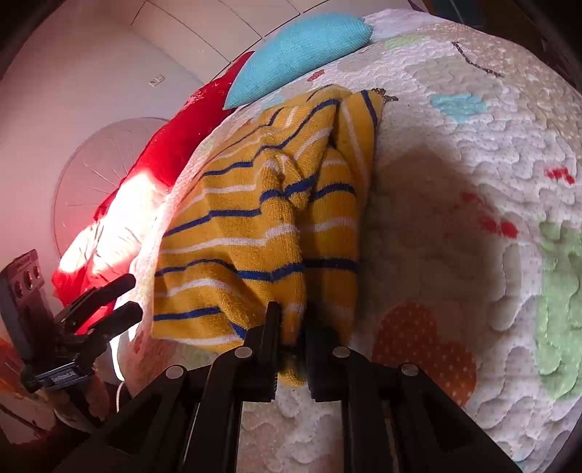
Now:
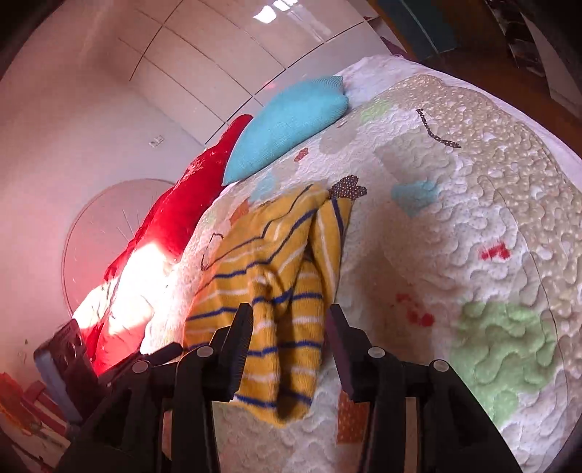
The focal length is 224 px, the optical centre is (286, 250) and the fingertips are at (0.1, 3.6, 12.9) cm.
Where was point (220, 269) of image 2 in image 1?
[210, 166]
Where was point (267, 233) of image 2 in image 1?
[276, 119]
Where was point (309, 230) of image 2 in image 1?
[333, 117]
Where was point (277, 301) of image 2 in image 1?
[295, 190]
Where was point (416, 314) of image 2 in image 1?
[491, 219]
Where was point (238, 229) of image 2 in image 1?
[238, 132]
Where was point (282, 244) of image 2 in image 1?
[299, 128]
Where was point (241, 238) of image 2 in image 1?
[241, 134]
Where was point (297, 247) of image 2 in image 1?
[320, 129]
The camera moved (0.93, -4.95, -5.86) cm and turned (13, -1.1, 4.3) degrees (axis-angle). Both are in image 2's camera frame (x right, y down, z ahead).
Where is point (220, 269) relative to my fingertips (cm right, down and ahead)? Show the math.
Match in image 1: (210, 166)
Lens distortion: too large to triangulate
Depth by eye ≈ 26.2 cm
Right of the camera ≈ -8.1 cm
Down from the camera ≈ 2.3 cm
From the fingertips = (right, down, depth) - fingertips = (-8.1, 2.3, 26.2) - (0.1, 3.6, 12.9) = (-8.2, -1.3, 13.3) cm
Between the fingers? no
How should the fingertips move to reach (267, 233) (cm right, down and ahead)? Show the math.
Match in image 1: (276, 119)
Lens distortion: too large to triangulate
Depth by eye ≈ 24.1 cm
Right of the camera = (x - centre x) × depth / focal length = (267 - 286) × 24.1 / 224 = -2.0 cm
Down from the camera = (y - centre y) × depth / focal length = (233 - 250) × 24.1 / 224 = -1.8 cm
From the fingertips = (right, down, depth) - fingertips = (-2.0, -1.8, 24.1) - (0.1, 3.6, 12.9) = (-2.1, -5.4, 11.2) cm
Between the fingers? no
